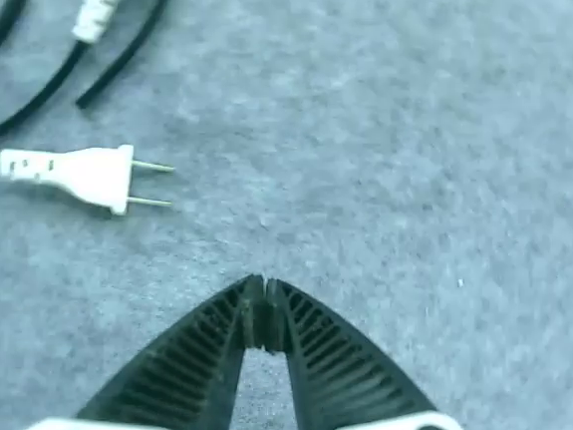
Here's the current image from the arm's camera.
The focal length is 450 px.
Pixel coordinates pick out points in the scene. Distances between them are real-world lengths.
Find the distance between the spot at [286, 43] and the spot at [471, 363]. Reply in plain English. Between the spot at [286, 43] and the spot at [471, 363], the distance is 0.151 m.
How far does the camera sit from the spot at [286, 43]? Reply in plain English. In camera coordinates, the spot at [286, 43] has a depth of 0.162 m.
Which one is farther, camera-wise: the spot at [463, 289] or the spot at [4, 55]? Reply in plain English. Comparing how far the spot at [463, 289] and the spot at [4, 55] are from the camera, the farther is the spot at [463, 289].
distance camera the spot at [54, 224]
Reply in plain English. Relative to the camera, the spot at [54, 224] sits at a depth of 0.164 m.
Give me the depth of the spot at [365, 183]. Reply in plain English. From the lens, the spot at [365, 183] is about 0.173 m away.
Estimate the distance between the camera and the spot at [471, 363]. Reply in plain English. The distance from the camera to the spot at [471, 363] is 0.192 m.
